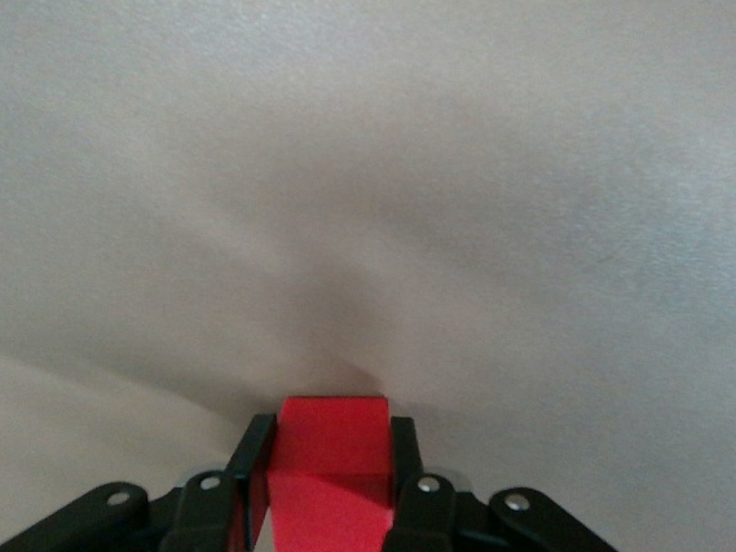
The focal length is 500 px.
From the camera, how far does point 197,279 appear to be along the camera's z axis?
0.148m

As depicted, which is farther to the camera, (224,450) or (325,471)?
(224,450)

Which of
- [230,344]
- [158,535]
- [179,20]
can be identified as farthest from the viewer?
[230,344]

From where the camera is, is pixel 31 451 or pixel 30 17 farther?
pixel 31 451

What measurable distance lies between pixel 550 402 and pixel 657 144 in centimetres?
8.0

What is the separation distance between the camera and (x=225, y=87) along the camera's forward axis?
0.428ft

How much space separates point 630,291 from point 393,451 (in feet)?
0.267

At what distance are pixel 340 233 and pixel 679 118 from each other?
0.093 metres

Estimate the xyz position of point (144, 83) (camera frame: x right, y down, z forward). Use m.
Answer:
(-0.059, -0.051, 0.131)

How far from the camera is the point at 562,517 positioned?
0.104 metres

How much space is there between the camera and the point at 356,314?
149 mm

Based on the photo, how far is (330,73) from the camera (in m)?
0.128

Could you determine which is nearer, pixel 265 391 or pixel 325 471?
pixel 325 471

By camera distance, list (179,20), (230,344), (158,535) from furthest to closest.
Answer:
(230,344), (179,20), (158,535)

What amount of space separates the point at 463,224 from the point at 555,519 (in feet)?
0.244

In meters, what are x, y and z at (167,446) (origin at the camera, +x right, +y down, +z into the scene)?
(-0.068, 0.058, 0.167)

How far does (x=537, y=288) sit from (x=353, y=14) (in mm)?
88

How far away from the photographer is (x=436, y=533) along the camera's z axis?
0.309ft

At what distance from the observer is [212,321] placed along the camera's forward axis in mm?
152

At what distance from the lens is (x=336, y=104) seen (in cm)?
13.0

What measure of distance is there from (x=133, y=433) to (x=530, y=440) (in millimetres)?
131

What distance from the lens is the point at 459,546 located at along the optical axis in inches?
4.17

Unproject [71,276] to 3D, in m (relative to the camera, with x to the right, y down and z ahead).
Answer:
(-0.089, 0.000, 0.149)
